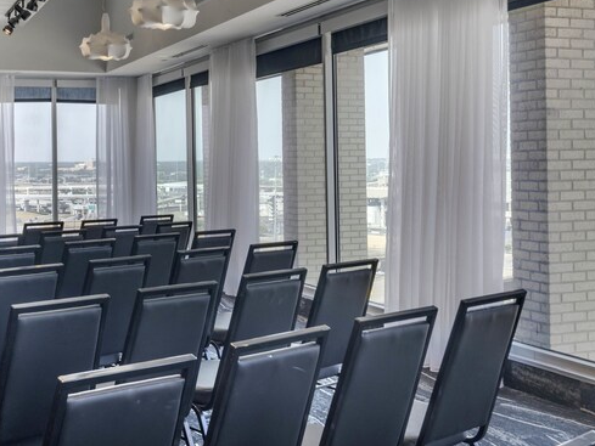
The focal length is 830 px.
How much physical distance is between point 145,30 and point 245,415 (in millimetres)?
7826

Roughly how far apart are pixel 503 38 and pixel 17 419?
3.31 meters

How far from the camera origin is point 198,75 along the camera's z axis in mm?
9996

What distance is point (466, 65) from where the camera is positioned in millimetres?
4942

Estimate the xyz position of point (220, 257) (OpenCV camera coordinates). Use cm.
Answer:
(-42, 18, 460)

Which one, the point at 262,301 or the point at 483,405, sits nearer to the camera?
the point at 483,405

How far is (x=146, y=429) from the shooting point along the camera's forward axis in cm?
210

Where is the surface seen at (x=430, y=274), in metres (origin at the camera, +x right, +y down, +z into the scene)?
(0.85, 0.32, 5.42)

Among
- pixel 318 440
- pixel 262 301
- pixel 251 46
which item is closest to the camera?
pixel 318 440

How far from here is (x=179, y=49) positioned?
9049 millimetres

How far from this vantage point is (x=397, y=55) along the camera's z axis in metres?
5.70

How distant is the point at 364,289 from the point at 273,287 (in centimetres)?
55

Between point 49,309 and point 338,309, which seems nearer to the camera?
point 49,309

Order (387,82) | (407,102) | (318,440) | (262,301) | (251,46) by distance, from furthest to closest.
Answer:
(251,46) → (387,82) → (407,102) → (262,301) → (318,440)

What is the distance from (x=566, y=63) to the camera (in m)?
5.03

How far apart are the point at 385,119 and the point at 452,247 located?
6.39ft

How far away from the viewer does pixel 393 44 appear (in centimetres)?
575

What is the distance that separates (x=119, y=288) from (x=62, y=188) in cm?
810

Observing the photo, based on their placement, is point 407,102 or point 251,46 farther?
point 251,46

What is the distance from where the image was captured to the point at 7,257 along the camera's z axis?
4.55 m

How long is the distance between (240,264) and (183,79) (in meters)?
3.09

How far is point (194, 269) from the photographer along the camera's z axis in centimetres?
451

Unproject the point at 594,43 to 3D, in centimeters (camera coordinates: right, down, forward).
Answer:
(177, -107, 494)
